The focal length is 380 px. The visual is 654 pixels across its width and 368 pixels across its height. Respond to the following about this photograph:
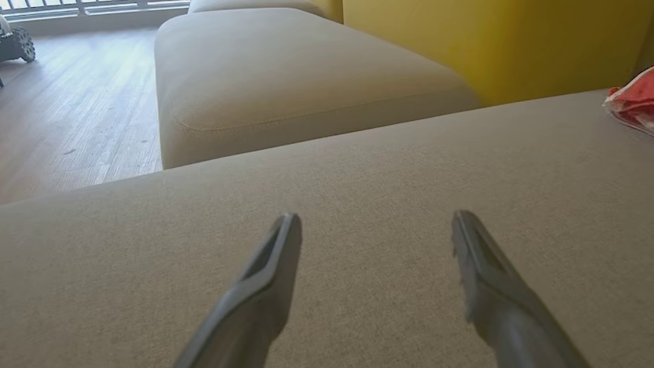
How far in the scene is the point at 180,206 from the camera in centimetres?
32.6

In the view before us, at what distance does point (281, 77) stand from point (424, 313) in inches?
22.77

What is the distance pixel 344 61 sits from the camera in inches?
30.64

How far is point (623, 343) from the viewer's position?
0.18m

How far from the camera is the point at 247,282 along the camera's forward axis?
0.265 ft

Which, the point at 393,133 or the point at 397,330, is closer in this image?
the point at 397,330

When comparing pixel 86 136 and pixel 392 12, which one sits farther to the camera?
pixel 86 136

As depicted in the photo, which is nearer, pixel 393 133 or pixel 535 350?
pixel 535 350

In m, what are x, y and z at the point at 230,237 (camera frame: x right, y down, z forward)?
(-0.067, 0.038, 0.279)

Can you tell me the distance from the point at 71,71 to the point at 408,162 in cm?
253.5

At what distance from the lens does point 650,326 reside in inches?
7.32

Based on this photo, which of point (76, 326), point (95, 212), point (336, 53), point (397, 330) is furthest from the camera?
point (336, 53)

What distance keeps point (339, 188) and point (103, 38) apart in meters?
3.46

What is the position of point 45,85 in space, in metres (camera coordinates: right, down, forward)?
(-1.429, -0.505, 2.100)

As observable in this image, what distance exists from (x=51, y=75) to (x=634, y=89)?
105.40 inches

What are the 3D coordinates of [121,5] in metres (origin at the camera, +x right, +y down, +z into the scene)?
(-1.790, -1.559, 3.554)

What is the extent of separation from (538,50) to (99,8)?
3892 millimetres

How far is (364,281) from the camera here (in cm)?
23.0

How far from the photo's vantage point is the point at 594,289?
8.20 inches

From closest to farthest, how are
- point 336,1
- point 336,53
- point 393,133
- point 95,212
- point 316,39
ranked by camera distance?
point 95,212, point 393,133, point 336,53, point 316,39, point 336,1

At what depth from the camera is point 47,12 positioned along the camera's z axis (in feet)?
11.22

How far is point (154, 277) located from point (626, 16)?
85.9cm

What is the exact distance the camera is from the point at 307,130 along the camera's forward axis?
62.3cm
